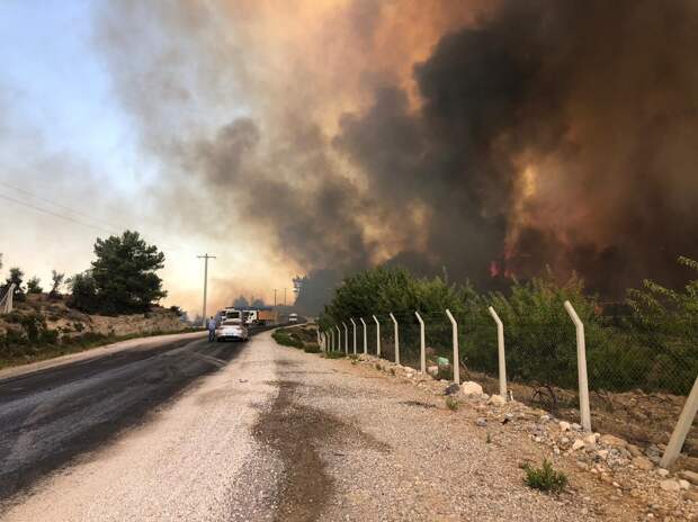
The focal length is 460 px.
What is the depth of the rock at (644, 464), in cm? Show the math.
Endpoints: (631, 461), (653, 465)
True span ≈ 32.2 cm
Span in the image = √((653 - 631)² + (465 - 461)²) = 22 px
Depth = focal length × true span / span in the image = 460 × 32.2 / 22 = 673.3 cm
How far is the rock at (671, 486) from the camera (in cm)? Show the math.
Endpoints: (659, 485), (681, 485)
True span ≈ 26.7 cm
Span in the image = 681 - 659 = 22 px
Depth = focal length × true span / span in the image = 460 × 26.7 / 22 = 558.3 cm
